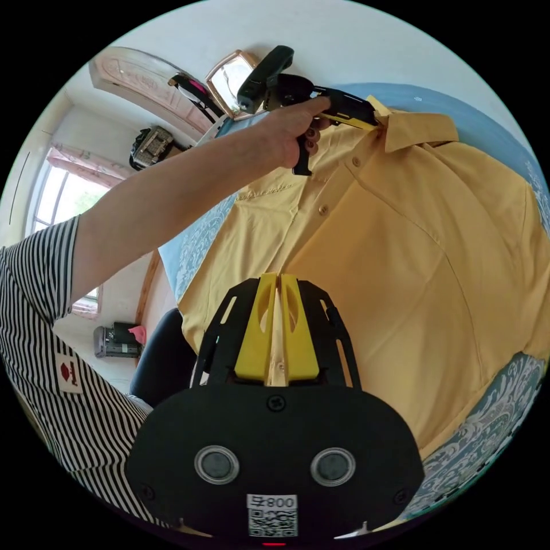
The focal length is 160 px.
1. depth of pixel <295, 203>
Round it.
11 inches
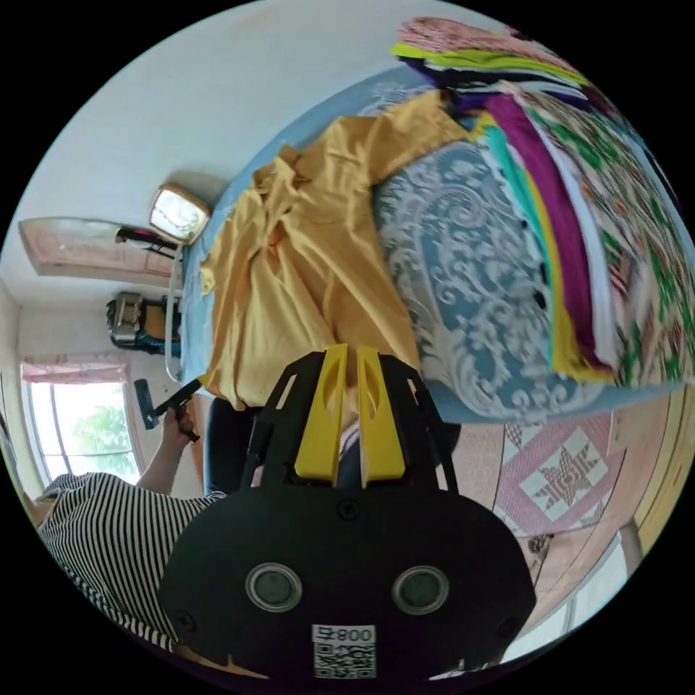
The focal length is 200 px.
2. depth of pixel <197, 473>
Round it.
100 inches
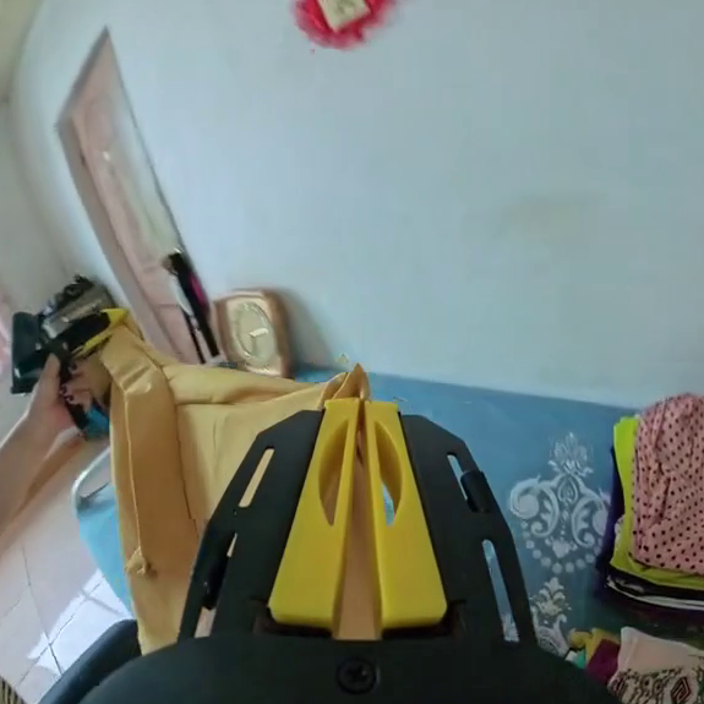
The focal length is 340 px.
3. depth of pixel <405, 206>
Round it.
36 inches
